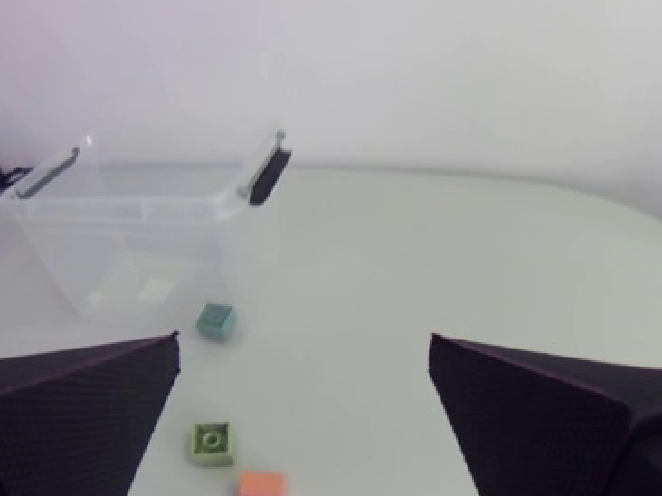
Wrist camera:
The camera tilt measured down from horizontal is 36°.
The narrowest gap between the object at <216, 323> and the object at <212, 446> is 0.107 m.
